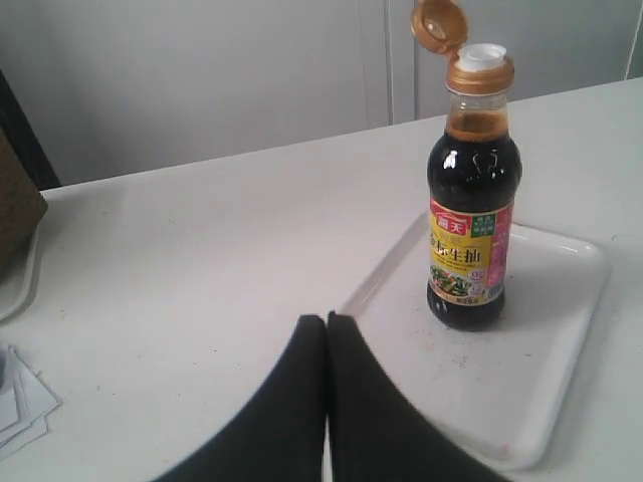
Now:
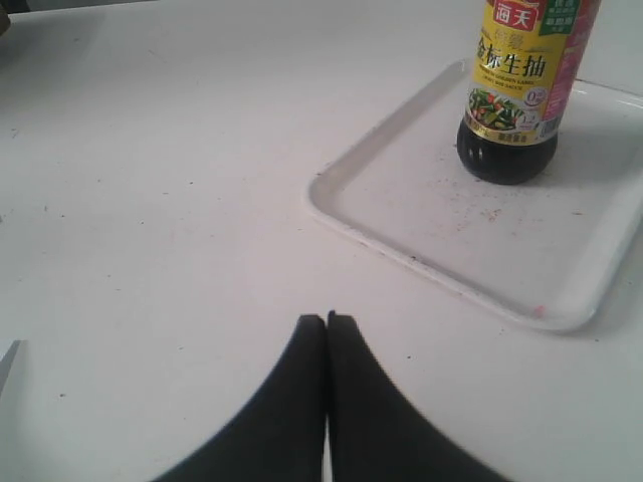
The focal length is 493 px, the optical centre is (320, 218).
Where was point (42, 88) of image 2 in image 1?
[82, 266]
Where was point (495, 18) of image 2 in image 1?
[438, 224]
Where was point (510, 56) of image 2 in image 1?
[453, 249]
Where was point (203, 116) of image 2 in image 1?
[220, 282]
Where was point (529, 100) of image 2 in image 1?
[474, 276]
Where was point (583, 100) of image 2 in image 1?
[526, 244]
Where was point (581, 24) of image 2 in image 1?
[500, 228]
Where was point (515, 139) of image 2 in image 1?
[469, 301]
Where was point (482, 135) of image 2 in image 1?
[444, 297]
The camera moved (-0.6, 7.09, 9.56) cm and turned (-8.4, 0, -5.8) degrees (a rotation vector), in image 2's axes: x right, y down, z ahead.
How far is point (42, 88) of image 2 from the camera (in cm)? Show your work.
In image 1: (82, 266)
Lens distortion: small
With the camera's turn undone = (82, 266) rotated by (8.4, 0, 5.8) degrees = (82, 169)
Shift in y = 169 − 88 = 81 px
Pixels from centre = 169 − 218 = -49 px
Depth = (focal length × move down − pixels from centre × move ahead) / shift = (493 × 7.09 − (-49) × 9.56) / 81 = (3495.37 − (-468.44)) / 81 = 3963.81 / 81 = 48.9 cm
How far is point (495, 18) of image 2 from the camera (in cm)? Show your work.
In image 1: (438, 224)
Lens distortion: small
With the camera's turn undone = (438, 224) rotated by (8.4, 0, 5.8) degrees = (441, 164)
Shift in y = 164 − 18 = 146 px
Pixels from centre = 164 − 218 = -54 px
Depth = (focal length × move down − pixels from centre × move ahead) / shift = (493 × 7.09 − (-54) × 9.56) / 146 = (3495.37 − (-516.24)) / 146 = 4011.61 / 146 = 27.5 cm
